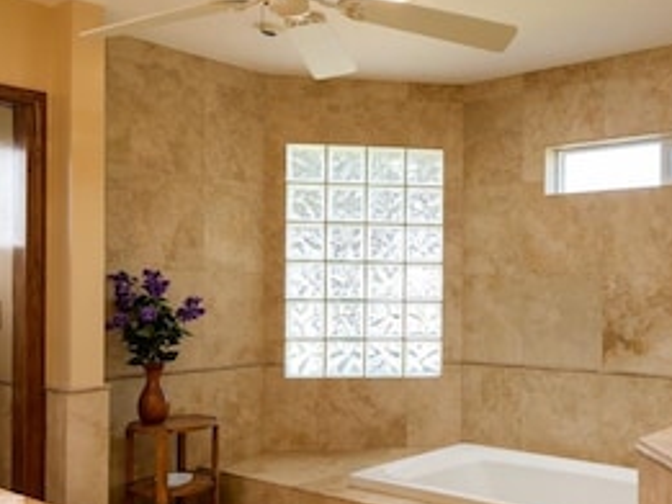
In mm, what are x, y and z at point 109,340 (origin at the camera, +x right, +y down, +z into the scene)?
(-946, 399, 3603)

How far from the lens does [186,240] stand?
384 cm

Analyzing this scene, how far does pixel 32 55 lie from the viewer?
327 centimetres

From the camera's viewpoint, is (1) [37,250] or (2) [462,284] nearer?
(1) [37,250]

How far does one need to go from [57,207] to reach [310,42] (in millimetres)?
1399

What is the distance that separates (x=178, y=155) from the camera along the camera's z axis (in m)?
3.83

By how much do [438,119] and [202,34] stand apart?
128 centimetres

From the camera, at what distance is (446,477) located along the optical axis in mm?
3536

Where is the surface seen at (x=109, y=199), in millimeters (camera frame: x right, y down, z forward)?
(-938, -221, 3615)

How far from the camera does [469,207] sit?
4.10 m

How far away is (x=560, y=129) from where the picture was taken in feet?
12.2

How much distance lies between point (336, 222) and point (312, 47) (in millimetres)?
1863

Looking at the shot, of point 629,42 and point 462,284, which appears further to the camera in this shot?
point 462,284

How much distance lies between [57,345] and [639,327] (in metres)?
2.47

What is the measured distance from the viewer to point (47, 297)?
10.7 ft

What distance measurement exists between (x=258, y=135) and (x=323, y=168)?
0.36 metres

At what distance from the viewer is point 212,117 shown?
3943 millimetres

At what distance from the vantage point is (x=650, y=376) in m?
3.30

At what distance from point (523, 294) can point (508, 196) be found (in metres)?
0.53

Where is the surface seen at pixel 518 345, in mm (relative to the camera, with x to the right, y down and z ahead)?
(967, 494, 3838)

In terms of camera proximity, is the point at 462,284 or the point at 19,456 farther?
the point at 462,284
